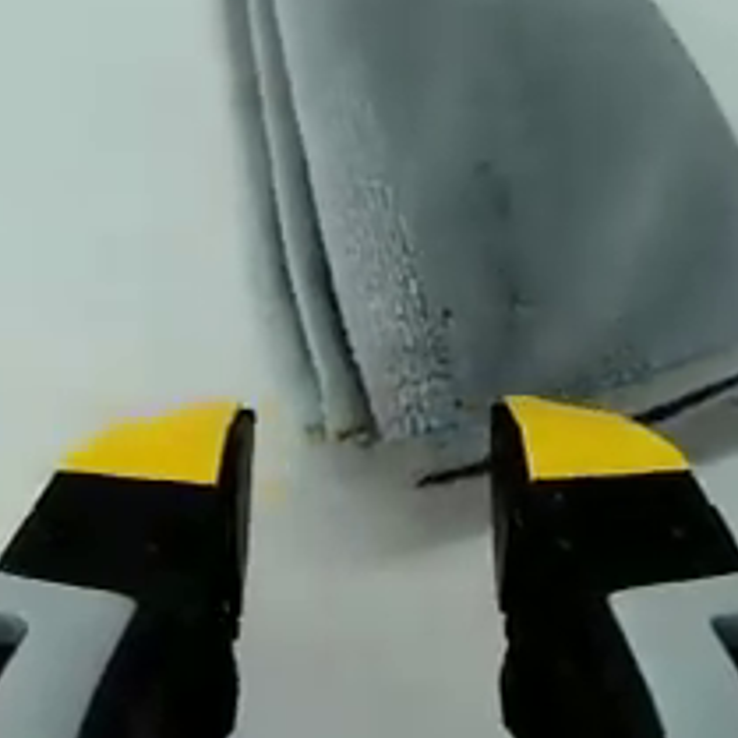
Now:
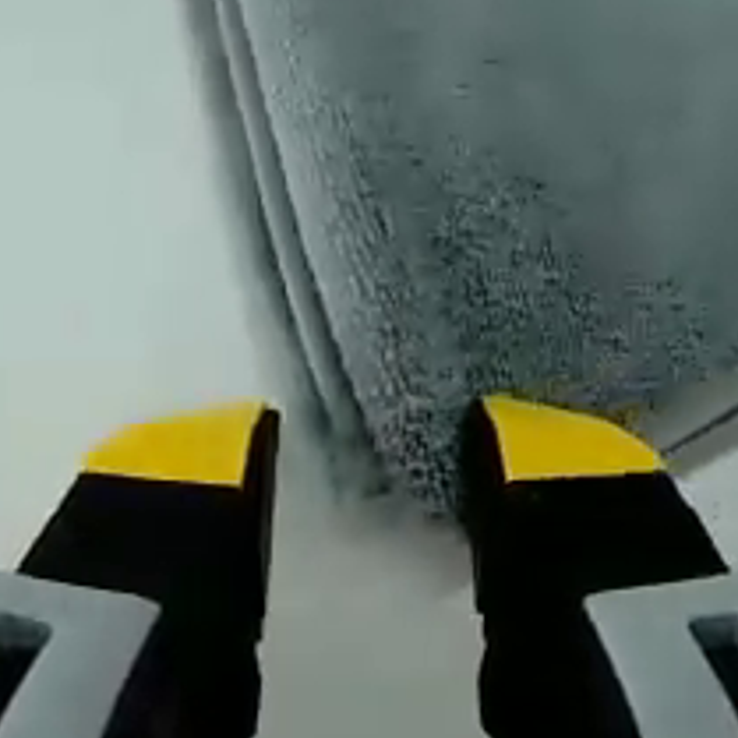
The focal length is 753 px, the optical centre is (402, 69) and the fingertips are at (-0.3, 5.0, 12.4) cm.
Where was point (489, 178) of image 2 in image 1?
[477, 222]
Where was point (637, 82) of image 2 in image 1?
[588, 155]
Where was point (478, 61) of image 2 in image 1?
[476, 126]
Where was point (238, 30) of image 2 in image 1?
[275, 60]
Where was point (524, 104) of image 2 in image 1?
[510, 163]
